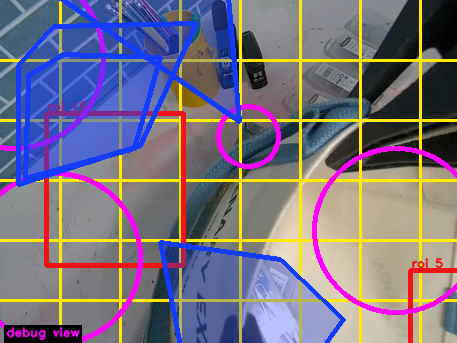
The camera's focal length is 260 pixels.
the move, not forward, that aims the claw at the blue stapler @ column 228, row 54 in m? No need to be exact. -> It needs 0.02 m left and 0.04 m up.
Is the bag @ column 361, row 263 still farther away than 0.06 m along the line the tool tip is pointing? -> Yes.
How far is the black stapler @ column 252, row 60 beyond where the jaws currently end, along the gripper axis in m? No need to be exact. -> Approx. 0.42 m.
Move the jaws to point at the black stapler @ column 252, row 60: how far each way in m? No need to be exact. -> Move 0.02 m right and 0.04 m up to align with the black stapler @ column 252, row 60.
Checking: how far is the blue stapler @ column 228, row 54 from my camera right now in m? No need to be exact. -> Maybe 0.47 m.
